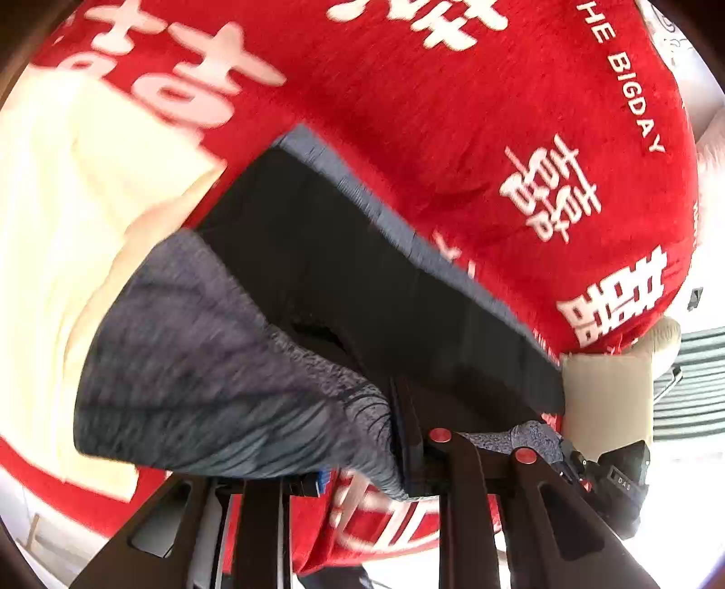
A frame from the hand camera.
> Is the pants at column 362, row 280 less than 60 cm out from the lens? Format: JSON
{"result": true}
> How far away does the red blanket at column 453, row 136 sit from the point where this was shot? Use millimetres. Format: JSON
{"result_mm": 286}
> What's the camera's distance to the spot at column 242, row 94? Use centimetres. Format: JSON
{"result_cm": 22}
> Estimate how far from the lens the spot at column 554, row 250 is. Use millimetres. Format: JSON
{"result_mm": 401}
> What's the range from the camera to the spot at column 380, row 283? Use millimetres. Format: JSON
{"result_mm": 301}
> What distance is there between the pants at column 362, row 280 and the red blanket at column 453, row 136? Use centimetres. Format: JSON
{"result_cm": 21}
